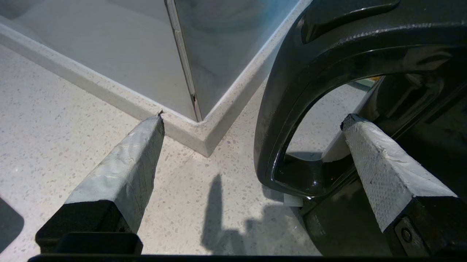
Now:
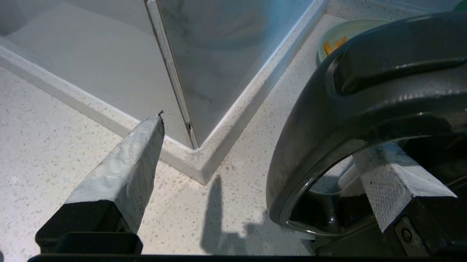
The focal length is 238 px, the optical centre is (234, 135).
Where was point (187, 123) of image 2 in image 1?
[192, 95]
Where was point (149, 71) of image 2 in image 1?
[158, 43]
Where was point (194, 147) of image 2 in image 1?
[198, 120]
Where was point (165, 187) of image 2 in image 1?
[170, 159]
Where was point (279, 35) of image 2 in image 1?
[278, 17]
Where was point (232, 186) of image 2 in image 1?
[233, 158]
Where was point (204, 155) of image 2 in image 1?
[207, 127]
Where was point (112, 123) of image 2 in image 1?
[120, 100]
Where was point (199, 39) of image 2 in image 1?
[203, 13]
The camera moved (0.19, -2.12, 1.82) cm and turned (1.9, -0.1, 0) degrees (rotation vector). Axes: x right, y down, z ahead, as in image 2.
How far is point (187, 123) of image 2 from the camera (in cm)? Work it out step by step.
Match in image 1: (192, 95)
Lens distortion: small
Corrected for the turn = (192, 95) rotated by (-1.9, 0.1, 0) degrees = (193, 103)
Parallax in y = 103 - 123 = -20 px
Pixels from centre = 103 - 135 = -32 px
Depth = (focal length × move down - pixels from centre × move ahead) / parallax = (238 × (-2.12) - (-32) × 1.82) / (-20) = (-504.56 - (-58.24)) / (-20) = -446.32 / (-20) = 22.3 cm
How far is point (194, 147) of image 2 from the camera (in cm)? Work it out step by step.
Match in image 1: (198, 120)
Lens distortion: small
Corrected for the turn = (198, 120) rotated by (-1.9, 0.1, 0) degrees = (198, 128)
Parallax in y = 128 - 147 = -19 px
Pixels from centre = 128 - 135 = -7 px
Depth = (focal length × move down - pixels from centre × move ahead) / parallax = (238 × (-2.12) - (-7) × 1.82) / (-19) = (-504.56 - (-12.74)) / (-19) = -491.82 / (-19) = 25.9 cm
